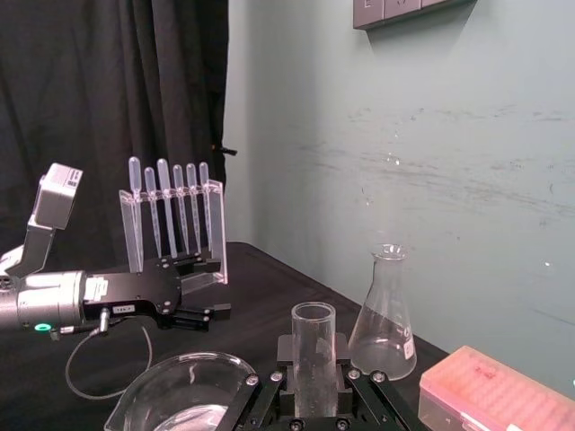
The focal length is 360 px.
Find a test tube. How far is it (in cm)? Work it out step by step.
Pixel: (322, 397)
Endpoints: (294, 360), (335, 359)
Size in the image = √((335 − 294)² + (360 − 359)²) = 41 px
Real size ≈ 1.7 cm
Depth = focal length × real size ÷ size in the image = 360 × 1.7 ÷ 41 = 14.9 cm
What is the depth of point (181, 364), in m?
0.28
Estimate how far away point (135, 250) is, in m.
0.55
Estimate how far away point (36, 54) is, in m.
0.96
